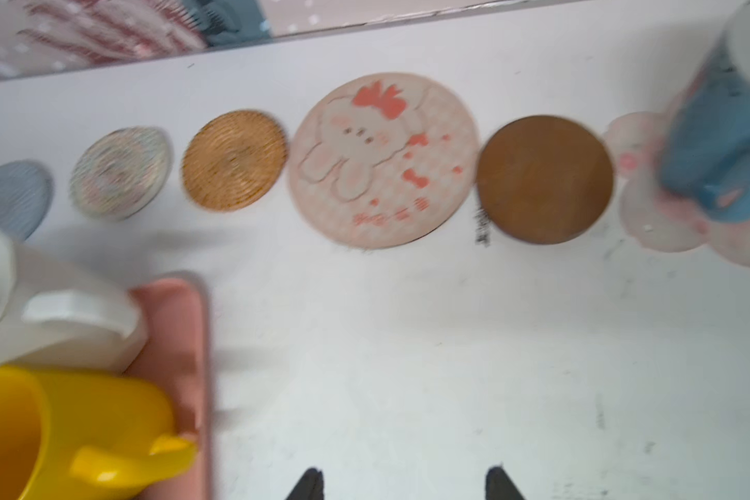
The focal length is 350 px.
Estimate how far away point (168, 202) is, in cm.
34.0
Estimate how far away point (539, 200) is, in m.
0.280
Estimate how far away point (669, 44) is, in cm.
31.9
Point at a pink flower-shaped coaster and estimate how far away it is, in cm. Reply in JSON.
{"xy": [665, 220], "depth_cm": 27.0}
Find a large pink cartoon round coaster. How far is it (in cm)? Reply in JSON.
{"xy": [382, 160], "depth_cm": 32.0}
